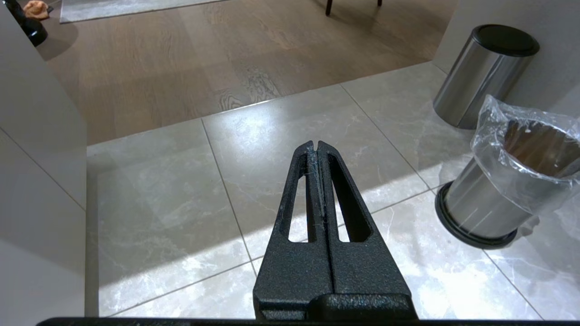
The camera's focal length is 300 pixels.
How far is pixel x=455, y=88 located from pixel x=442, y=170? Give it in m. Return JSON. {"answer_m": 0.328}
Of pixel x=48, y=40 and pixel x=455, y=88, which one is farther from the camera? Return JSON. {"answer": "pixel x=48, y=40"}
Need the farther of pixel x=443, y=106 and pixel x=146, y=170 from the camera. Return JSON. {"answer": "pixel x=443, y=106"}
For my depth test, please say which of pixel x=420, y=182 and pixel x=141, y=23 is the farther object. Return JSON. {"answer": "pixel x=141, y=23"}
